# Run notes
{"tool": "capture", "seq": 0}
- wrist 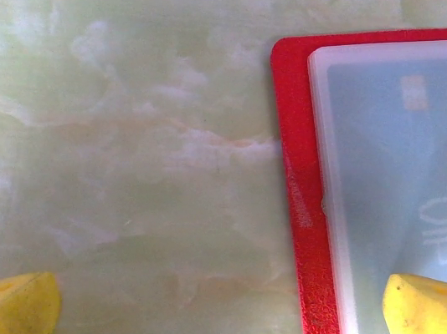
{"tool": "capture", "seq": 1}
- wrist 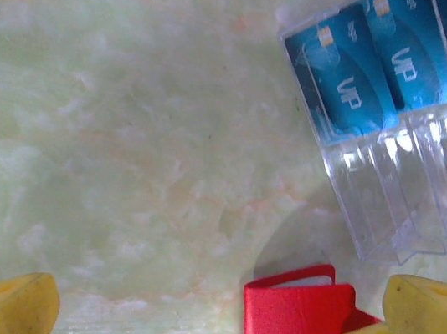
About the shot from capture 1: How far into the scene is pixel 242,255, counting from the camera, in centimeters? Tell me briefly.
21.8 cm or so.
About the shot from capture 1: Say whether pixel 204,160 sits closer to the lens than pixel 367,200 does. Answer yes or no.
yes
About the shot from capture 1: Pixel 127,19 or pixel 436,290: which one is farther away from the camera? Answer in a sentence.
Pixel 127,19 is the farther one.
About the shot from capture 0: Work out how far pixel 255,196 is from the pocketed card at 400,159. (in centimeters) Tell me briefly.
Best guess: 4.5 cm.
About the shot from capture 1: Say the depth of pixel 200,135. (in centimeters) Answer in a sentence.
I'd estimate 20.5 cm.
